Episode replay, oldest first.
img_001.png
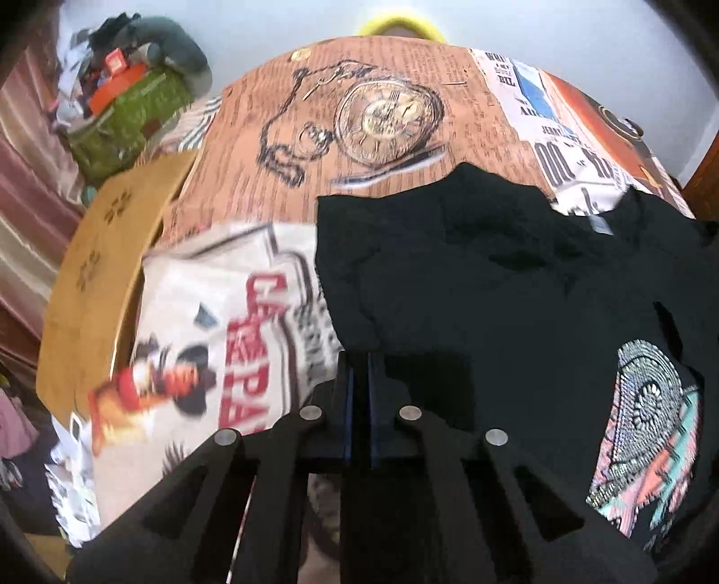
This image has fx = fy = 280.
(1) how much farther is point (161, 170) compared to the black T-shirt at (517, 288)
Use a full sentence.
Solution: Along the viewing axis, point (161, 170) lies beyond the black T-shirt at (517, 288) by 24.2 cm.
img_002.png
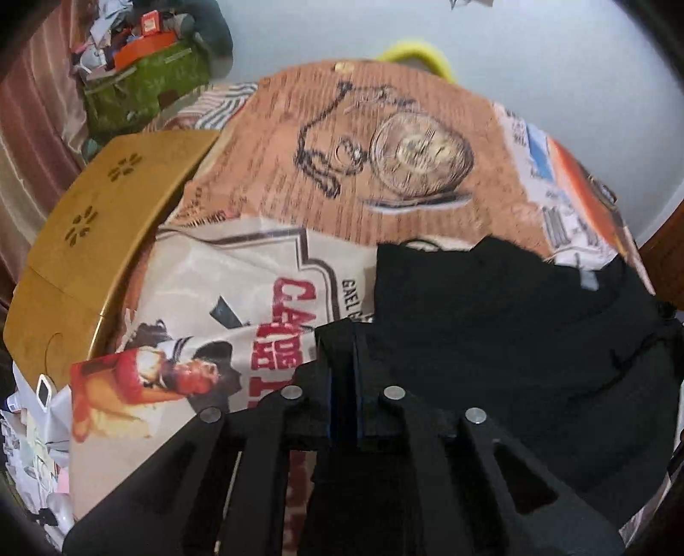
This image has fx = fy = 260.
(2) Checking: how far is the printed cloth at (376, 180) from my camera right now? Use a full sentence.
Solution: From the lens, the printed cloth at (376, 180) is about 29.4 cm away.
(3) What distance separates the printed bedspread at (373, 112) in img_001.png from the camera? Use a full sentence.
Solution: Relative to the camera, the printed bedspread at (373, 112) in img_001.png sits at a depth of 27.5 cm.
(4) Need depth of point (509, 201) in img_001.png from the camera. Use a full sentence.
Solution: Point (509, 201) in img_001.png lies at roughly 15.2 cm from the camera.
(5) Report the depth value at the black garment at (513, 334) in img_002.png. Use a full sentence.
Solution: The distance between the lens and the black garment at (513, 334) in img_002.png is 16.1 cm.
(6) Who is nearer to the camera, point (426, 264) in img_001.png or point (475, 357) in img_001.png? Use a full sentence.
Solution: Between point (426, 264) in img_001.png and point (475, 357) in img_001.png, the one more in the foreground is point (475, 357) in img_001.png.
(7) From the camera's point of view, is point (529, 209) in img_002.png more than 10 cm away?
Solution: yes
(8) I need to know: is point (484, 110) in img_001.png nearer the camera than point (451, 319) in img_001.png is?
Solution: no
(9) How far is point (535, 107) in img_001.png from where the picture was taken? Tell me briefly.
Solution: Point (535, 107) in img_001.png is at a depth of 26.3 cm.
